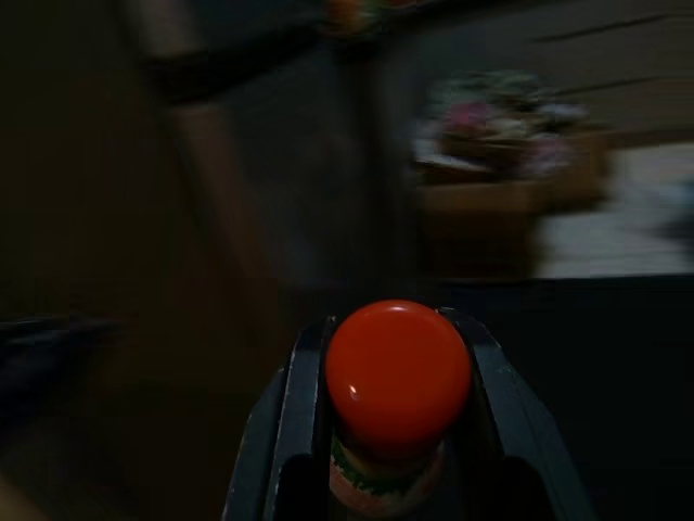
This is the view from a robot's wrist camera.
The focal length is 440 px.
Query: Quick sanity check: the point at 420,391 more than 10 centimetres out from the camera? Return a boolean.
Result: False
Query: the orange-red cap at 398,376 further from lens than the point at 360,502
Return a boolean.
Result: False
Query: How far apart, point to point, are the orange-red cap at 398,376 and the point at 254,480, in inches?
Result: 1.1
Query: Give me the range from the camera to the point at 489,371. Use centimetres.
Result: 7.7
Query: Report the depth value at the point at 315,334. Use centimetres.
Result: 8.8
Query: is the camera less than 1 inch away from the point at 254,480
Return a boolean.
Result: False
